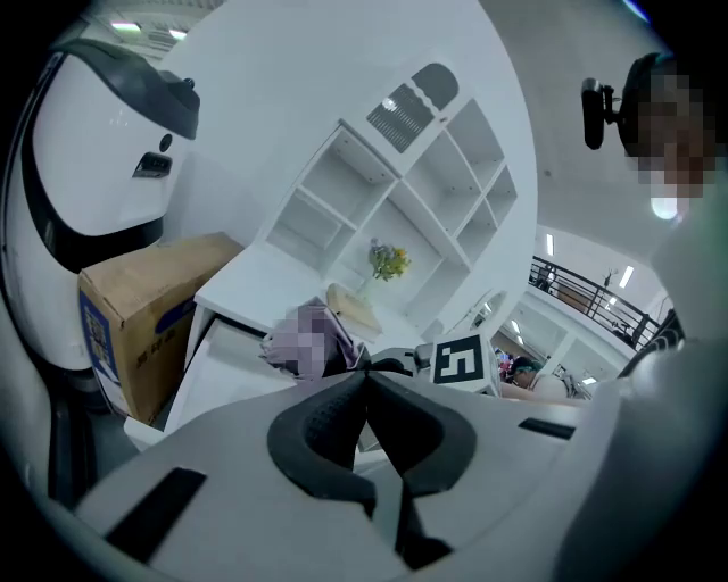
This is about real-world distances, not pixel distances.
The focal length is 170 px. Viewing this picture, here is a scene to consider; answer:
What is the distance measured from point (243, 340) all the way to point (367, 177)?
831mm

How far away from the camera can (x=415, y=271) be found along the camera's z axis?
1156 mm

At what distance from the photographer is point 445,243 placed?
36.24 inches

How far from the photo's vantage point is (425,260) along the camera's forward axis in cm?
115.3

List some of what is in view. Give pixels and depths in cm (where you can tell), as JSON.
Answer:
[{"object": "drawer", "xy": [217, 370], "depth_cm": 31.2}, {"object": "umbrella", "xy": [306, 342]}]

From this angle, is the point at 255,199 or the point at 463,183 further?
the point at 463,183

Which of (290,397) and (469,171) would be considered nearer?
(290,397)

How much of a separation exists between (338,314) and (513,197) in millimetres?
1406

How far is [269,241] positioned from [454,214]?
99.4cm

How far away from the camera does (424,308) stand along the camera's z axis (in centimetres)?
114.3

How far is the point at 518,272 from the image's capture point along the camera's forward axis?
5.756ft

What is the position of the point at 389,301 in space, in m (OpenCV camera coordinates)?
(0.167, 0.084, 1.171)

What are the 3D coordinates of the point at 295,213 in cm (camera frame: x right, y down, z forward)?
(-33.6, -36.7, 75.0)

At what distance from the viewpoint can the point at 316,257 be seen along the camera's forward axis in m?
0.877

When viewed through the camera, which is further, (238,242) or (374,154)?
(238,242)

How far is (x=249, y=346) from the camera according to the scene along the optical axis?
0.382 metres

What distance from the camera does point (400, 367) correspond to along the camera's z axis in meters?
0.240

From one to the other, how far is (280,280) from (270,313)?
0.178m
